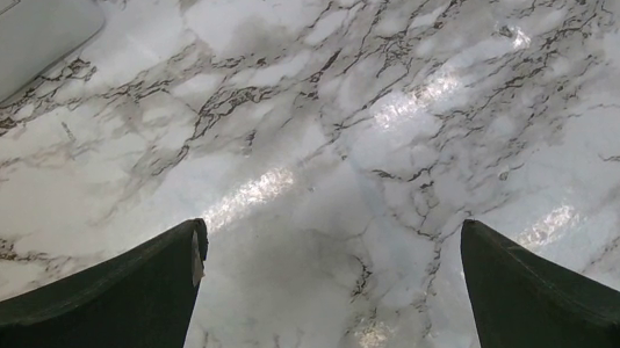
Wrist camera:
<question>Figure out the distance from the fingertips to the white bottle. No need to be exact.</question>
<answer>Roughly 14 centimeters</answer>
